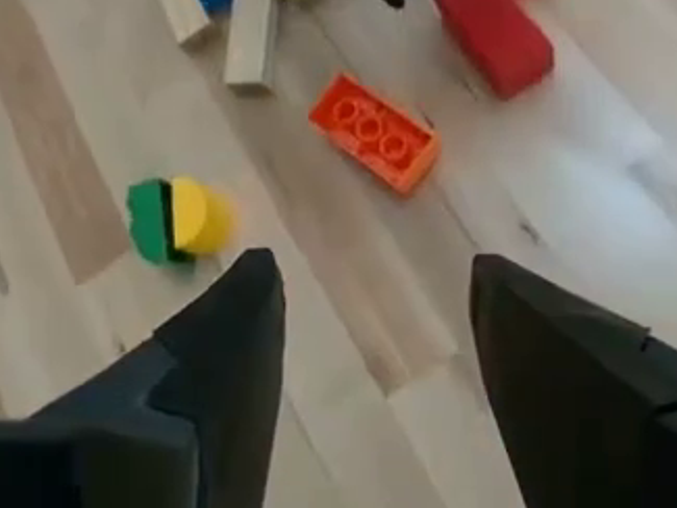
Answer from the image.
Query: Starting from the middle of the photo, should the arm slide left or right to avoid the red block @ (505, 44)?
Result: left
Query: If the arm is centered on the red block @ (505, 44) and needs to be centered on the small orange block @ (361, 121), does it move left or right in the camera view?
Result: left
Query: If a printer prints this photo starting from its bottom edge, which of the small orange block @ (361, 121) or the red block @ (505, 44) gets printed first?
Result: the small orange block
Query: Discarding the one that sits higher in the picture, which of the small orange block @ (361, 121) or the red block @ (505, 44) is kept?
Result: the small orange block
